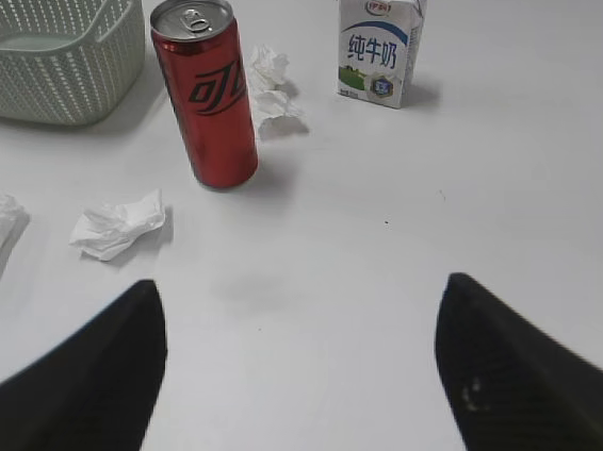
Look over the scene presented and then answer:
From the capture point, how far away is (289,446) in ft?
1.024

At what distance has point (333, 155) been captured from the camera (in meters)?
0.454

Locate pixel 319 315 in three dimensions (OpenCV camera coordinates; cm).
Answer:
(1.2, 6.2, 36.2)

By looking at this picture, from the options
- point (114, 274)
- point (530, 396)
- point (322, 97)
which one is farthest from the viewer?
point (322, 97)

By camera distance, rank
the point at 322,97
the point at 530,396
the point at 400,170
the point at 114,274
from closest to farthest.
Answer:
1. the point at 530,396
2. the point at 114,274
3. the point at 400,170
4. the point at 322,97

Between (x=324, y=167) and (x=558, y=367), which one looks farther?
(x=324, y=167)

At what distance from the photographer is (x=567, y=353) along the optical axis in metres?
0.086

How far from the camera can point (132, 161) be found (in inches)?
18.13

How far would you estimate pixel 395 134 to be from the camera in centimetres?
46.7

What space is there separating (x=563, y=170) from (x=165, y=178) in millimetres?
332

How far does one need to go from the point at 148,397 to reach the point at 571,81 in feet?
1.690

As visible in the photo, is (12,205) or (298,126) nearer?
(12,205)

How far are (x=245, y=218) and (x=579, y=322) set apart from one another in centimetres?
24.8

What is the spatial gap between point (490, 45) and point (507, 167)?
0.176 metres

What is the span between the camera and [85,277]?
39.1 cm

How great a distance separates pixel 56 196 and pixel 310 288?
0.755 ft

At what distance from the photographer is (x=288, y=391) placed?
1.086 ft

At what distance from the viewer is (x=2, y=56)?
41.0cm

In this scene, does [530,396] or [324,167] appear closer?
[530,396]

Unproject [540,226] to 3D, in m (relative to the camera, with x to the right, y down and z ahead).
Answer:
(0.182, 0.000, 0.398)

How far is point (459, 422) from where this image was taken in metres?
0.110

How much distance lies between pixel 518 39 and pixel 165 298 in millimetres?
440

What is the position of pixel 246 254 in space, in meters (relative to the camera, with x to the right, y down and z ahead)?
(-0.041, 0.022, 0.395)
